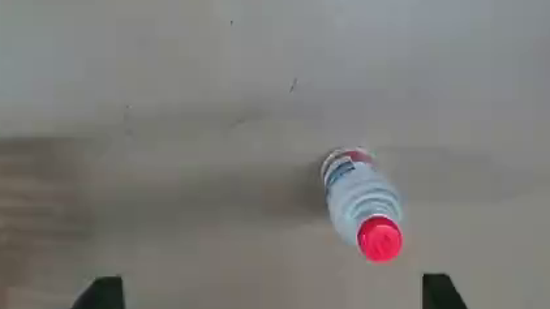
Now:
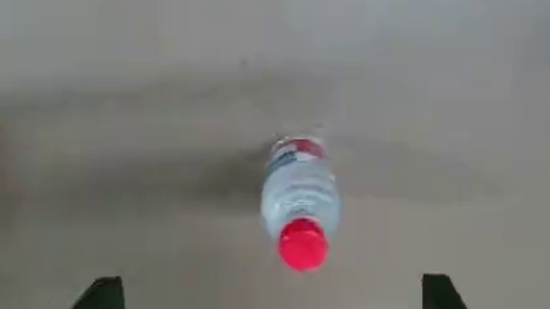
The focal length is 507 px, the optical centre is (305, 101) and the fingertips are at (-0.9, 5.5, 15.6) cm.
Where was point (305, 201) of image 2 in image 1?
[374, 201]
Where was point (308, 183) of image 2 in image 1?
[372, 186]
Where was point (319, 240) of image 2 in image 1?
[394, 234]
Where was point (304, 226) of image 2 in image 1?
[379, 222]
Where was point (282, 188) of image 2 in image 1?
[349, 192]
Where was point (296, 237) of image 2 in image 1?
[373, 233]
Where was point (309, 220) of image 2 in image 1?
[382, 217]
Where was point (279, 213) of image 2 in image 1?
[352, 213]
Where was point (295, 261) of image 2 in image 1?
[374, 254]
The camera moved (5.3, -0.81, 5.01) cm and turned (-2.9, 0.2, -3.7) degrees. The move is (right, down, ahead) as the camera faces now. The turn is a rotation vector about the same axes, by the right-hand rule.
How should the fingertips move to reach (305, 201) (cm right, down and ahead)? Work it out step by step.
Same point in image 1: (374, 201)
Lens distortion: small
Corrected for the turn = (374, 201) rotated by (2.9, -0.2, 3.7) degrees = (366, 179)
Shift in x = 366 − 305 = 61 px
Pixels from centre = 366 − 305 = 61 px
Depth = (focal length × move right − pixels from centre × move ahead) ÷ shift = (507 × 5.3 − 61 × 5.01) ÷ 61 = (2687.1 − 305.61) ÷ 61 = 2381.49 ÷ 61 = 39.0 cm
Right of the camera = (x − centre x) × depth ÷ focal length = (305 − 305) × 39.0 ÷ 507 = 0.0 cm
Down from the camera = (y − centre y) × depth ÷ focal length = (201 − 101) × 39.0 ÷ 507 = 7.7 cm
Offset = (right, down, depth) − fingertips = (0.0, 7.7, 39.0) − (-0.9, 5.5, 15.6) = (0.9, 2.2, 23.4) cm
Between the fingers? no
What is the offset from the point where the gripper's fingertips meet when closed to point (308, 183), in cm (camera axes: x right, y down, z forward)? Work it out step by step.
Same point in image 1: (372, 186)
Lens distortion: small
Corrected for the turn = (372, 186) rotated by (2.9, -0.2, 3.7) degrees = (365, 164)
Shift in x = 365 − 308 = 57 px
Pixels from centre = 365 − 305 = 60 px
Depth = (focal length × move right − pixels from centre × move ahead) ÷ shift = (507 × 5.3 − 60 × 5.01) ÷ 57 = (2687.1 − 300.6) ÷ 57 = 2386.5 ÷ 57 = 41.9 cm
Right of the camera = (x − centre x) × depth ÷ focal length = (308 − 305) × 41.9 ÷ 507 = 0.2 cm
Down from the camera = (y − centre y) × depth ÷ focal length = (183 − 101) × 41.9 ÷ 507 = 6.8 cm
Offset = (right, down, depth) − fingertips = (0.2, 6.8, 41.9) − (-0.9, 5.5, 15.6) = (1.1, 1.3, 26.3) cm
Between the fingers? no
